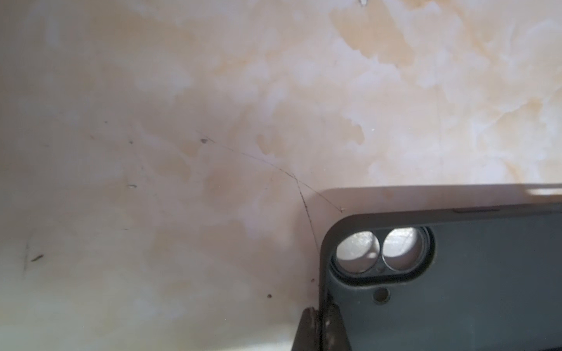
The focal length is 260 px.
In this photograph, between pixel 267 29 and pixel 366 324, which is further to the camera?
pixel 366 324

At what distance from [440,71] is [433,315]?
92mm

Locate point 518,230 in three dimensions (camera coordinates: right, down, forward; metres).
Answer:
(0.098, 0.022, 0.094)

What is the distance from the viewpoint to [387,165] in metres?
0.090

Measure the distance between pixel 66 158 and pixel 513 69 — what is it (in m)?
0.152

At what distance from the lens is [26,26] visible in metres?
0.084

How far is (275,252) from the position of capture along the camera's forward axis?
98 mm

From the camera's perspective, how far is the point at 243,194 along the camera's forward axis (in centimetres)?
9.3

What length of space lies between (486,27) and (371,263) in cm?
8.9

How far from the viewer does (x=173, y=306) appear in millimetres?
103

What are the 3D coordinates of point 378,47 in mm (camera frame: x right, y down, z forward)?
(32, -39, 82)

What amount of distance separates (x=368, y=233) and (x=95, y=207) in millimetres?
94

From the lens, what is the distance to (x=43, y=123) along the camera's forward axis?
89 millimetres

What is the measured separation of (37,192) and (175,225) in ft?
0.137

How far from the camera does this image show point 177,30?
0.082 metres

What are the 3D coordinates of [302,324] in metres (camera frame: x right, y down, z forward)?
(0.007, 0.044, 0.081)

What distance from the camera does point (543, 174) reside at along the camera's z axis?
0.294 ft

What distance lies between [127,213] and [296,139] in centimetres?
6.1

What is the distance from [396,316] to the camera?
0.335 ft
